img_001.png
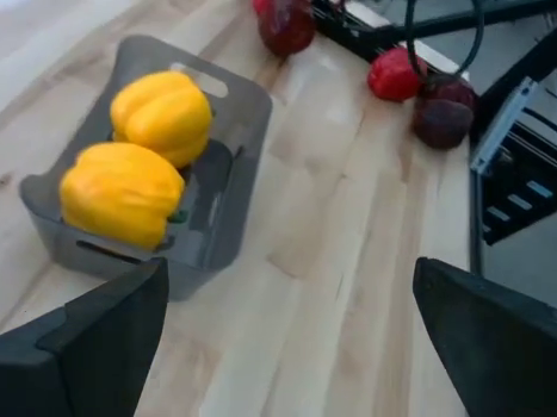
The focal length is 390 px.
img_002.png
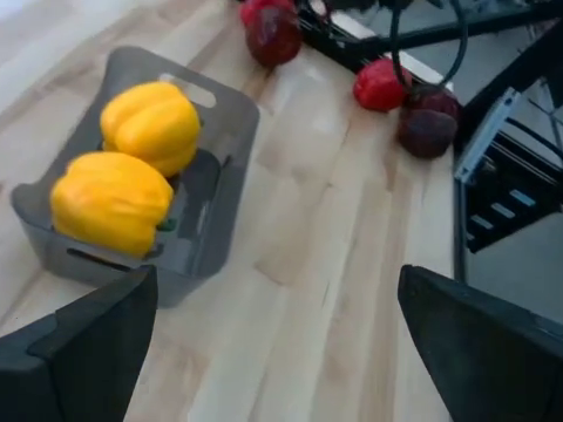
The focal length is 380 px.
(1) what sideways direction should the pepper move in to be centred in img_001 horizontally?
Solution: right
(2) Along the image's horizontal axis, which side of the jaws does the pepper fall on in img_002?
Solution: left
